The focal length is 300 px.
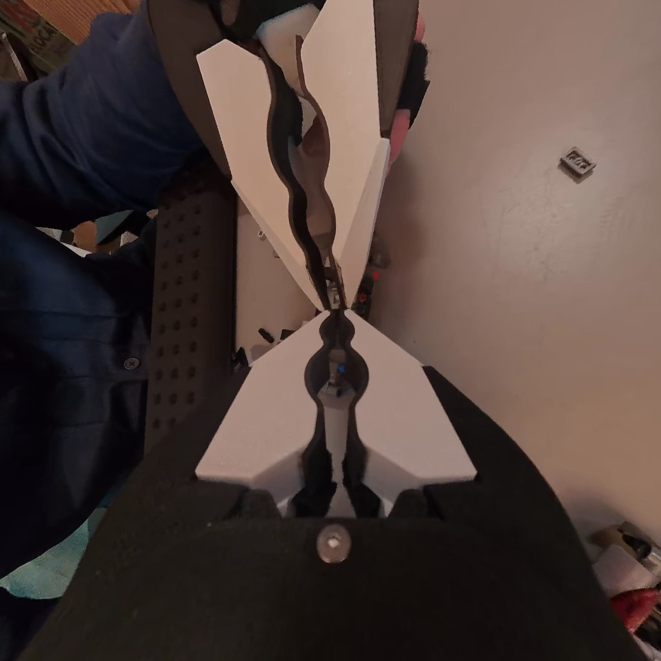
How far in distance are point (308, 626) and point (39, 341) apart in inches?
14.60

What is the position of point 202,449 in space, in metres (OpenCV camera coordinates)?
(-0.030, 0.028, 0.069)

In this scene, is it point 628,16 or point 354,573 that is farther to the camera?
point 628,16

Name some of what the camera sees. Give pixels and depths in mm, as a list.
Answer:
- grey plate [577,164]: 162 mm

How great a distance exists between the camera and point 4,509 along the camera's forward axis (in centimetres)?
23.8

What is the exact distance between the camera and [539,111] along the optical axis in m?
0.179

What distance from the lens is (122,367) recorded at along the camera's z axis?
315 millimetres

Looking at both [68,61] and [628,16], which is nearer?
[628,16]

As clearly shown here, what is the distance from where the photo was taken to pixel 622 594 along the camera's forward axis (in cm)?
9.5

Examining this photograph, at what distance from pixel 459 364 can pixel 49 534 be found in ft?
1.232

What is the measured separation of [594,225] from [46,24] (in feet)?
10.750

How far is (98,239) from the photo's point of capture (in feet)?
1.993

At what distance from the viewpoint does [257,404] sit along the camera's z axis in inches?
3.18

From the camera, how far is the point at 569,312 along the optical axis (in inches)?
6.12

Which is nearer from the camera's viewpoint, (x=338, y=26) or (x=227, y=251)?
(x=338, y=26)

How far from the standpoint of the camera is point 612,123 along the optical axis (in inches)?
6.31

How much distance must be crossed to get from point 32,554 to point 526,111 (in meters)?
0.503

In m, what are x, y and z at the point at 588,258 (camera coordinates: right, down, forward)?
(0.138, -0.038, 0.156)
